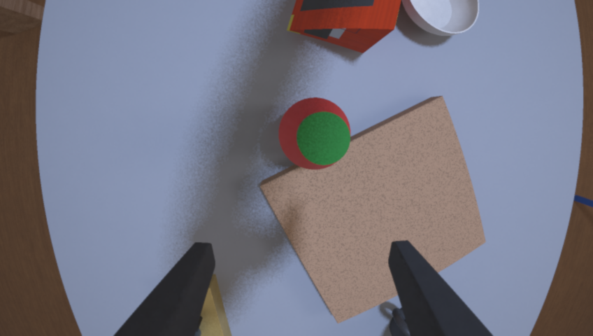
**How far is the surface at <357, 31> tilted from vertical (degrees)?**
1

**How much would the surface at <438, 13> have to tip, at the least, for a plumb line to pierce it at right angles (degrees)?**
0

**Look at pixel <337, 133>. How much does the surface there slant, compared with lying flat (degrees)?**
0

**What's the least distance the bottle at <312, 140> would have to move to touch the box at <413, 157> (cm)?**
0.4

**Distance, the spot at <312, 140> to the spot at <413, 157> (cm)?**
18.1

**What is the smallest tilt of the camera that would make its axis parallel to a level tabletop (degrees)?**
80

